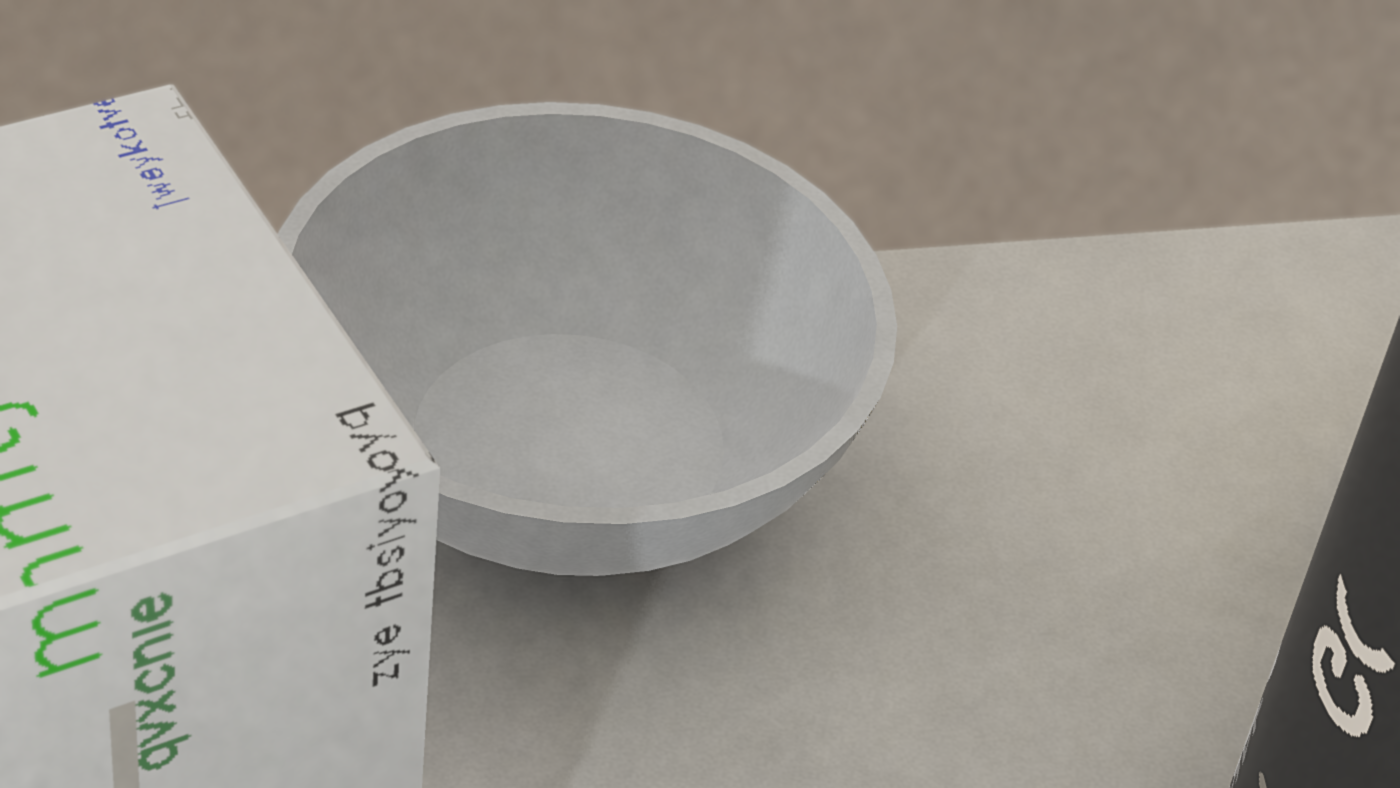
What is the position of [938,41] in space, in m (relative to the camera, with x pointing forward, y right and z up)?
(0.844, 0.071, 0.104)

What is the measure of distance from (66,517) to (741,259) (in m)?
0.204

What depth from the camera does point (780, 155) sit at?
0.861 metres

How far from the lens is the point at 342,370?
0.887 feet

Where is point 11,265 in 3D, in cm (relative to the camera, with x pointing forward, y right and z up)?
(27.6, -6.7, 1.2)

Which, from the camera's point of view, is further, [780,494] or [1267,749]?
[780,494]

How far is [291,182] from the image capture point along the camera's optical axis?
2.713ft

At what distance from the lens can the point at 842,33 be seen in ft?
2.736

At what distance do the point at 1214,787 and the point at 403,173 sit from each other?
152mm

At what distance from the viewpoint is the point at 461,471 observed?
0.424 metres

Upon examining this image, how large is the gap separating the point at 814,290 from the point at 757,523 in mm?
52

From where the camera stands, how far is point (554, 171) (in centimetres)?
44.7

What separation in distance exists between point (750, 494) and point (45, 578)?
0.501 feet

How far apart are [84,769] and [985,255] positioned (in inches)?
9.71

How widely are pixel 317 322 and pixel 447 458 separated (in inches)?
5.99

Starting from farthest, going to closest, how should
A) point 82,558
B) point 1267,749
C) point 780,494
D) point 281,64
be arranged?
point 281,64
point 780,494
point 1267,749
point 82,558

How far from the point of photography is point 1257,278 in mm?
483

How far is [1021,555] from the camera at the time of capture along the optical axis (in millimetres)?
429

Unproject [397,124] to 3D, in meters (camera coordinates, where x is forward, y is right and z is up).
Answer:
(0.821, -0.087, 0.078)

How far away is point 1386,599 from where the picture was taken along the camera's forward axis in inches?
11.98

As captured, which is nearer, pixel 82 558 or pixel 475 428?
pixel 82 558

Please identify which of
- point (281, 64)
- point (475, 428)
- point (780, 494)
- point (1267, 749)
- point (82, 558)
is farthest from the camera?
point (281, 64)

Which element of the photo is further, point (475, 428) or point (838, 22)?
point (838, 22)
